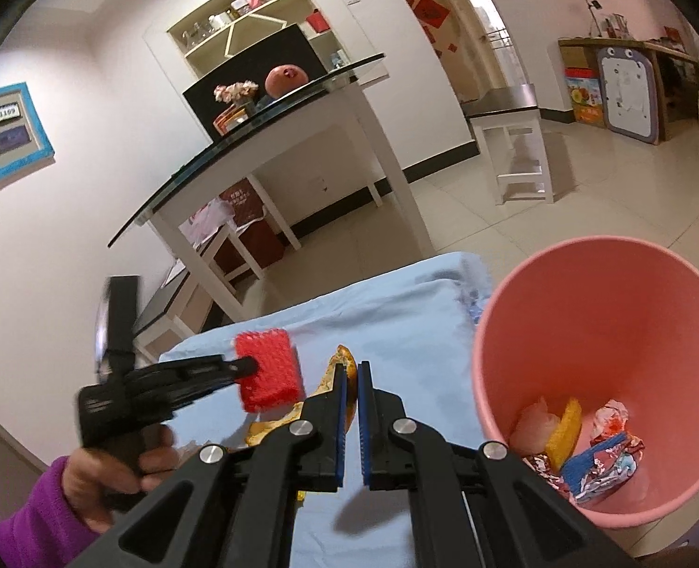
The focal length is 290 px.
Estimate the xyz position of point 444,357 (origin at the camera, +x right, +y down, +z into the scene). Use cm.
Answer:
(7.1, 5.5, 20.4)

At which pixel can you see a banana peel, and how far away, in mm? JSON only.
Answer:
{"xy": [351, 372], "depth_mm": 117}

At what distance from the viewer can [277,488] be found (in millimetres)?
52

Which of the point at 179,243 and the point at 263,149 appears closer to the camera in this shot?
the point at 263,149

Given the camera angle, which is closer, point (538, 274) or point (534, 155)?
point (538, 274)

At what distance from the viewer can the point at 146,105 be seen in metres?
1.258

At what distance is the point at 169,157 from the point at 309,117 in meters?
1.495

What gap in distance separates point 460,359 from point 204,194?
686mm

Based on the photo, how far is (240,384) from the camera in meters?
0.233

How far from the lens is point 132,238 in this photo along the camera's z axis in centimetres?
113.6

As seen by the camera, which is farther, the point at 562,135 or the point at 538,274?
the point at 562,135

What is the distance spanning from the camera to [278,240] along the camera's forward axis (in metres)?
1.885

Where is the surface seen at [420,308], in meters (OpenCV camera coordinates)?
(0.064, 0.022, 0.255)

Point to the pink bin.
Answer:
(603,309)

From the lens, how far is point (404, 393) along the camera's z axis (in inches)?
7.92

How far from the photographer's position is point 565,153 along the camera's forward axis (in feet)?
4.142

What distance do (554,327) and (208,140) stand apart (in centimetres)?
192.5

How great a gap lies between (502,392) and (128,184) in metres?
1.790

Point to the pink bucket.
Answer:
(636, 309)

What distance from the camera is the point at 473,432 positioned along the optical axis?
0.480ft
